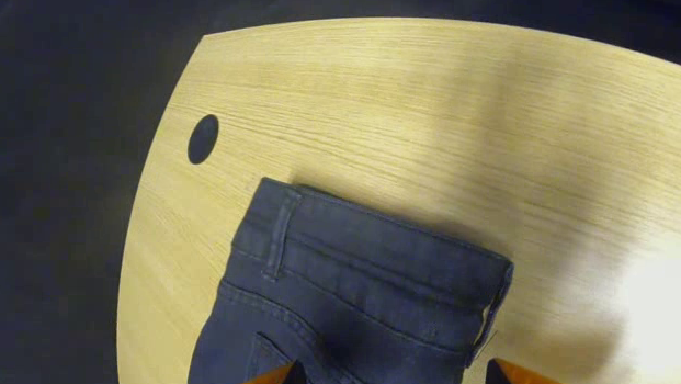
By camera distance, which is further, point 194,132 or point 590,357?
point 194,132

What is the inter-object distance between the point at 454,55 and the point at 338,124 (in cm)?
9.1

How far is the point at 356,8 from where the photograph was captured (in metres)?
0.467

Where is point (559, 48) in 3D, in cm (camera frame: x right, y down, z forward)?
(11.9, -9.7, 15.4)

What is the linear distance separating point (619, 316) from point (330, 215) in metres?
0.162

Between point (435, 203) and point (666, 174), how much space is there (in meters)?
0.121

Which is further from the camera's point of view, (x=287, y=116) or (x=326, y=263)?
(x=287, y=116)

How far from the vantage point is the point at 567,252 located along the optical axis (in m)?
0.130

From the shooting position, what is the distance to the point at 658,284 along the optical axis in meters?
0.099

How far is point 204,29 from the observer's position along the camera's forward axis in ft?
1.345

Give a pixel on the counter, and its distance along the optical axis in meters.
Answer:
(559,150), 0.143 meters

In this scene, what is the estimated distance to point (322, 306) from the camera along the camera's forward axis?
0.187 m

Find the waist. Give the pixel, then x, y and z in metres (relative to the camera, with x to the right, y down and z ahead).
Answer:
(373, 271), at (0.017, 0.047, 0.175)

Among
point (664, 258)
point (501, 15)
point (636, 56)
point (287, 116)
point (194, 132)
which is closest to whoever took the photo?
point (664, 258)

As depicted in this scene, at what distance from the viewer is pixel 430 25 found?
0.688 ft

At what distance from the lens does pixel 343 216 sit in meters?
0.193

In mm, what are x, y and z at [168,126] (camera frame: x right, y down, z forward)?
(-219, -97, 397)

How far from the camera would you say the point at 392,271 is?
17.0cm

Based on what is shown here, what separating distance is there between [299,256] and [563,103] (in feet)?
0.581
